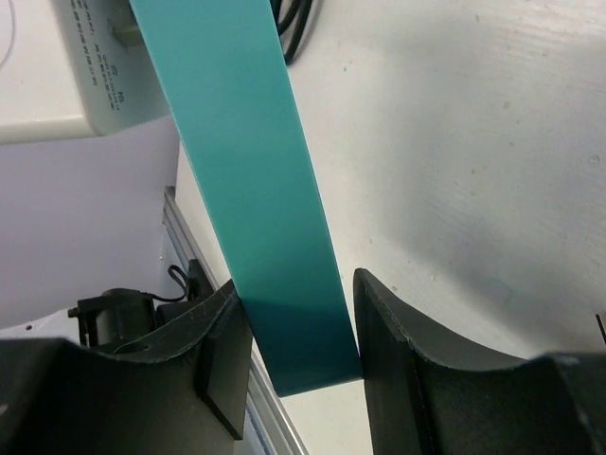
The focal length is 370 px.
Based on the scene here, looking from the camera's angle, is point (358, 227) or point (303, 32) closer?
point (358, 227)

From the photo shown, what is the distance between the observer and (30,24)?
7.9cm

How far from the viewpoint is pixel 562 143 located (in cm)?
14.0

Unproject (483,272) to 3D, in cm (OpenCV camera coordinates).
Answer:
(7.9, 1.8, 17.1)

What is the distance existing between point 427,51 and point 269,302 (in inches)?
6.07

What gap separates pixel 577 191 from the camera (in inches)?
5.39

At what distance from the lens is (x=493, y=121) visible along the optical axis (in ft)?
0.532

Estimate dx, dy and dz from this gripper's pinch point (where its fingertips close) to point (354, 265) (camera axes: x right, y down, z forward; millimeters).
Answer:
(30, 4, 98)

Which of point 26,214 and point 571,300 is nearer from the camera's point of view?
point 571,300

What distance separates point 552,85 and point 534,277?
0.248 feet

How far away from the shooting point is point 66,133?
88 mm

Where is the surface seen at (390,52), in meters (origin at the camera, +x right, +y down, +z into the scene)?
(0.045, -0.102, 0.210)

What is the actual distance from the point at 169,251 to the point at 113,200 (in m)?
0.127

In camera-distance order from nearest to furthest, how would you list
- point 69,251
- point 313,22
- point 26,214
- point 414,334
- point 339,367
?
point 414,334
point 339,367
point 313,22
point 26,214
point 69,251

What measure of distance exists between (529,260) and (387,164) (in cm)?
9.4

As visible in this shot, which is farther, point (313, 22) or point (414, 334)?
point (313, 22)

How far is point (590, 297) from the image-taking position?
0.444 feet

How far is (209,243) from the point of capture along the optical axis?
0.493 m

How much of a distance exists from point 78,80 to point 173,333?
0.061m

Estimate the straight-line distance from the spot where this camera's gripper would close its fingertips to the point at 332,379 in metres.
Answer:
0.041

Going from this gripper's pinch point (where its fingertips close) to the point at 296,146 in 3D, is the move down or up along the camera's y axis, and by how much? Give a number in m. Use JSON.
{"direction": "up", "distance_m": 0.041}

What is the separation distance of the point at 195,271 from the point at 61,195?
0.267 meters

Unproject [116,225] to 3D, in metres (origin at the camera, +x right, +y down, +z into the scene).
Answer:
(-0.342, -0.015, 0.653)

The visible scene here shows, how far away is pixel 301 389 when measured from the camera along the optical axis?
12.4 centimetres

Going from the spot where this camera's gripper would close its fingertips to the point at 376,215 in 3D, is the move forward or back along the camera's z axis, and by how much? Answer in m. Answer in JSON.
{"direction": "forward", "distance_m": 0.078}

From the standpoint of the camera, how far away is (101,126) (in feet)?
0.296

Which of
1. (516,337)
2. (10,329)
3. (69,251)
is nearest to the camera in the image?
(516,337)
